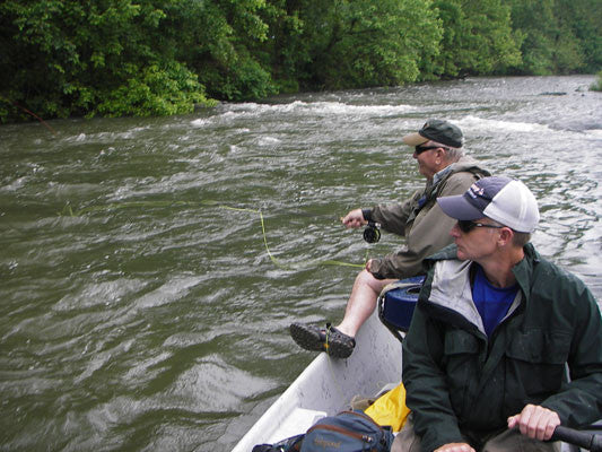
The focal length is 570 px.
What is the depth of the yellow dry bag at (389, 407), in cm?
263.3
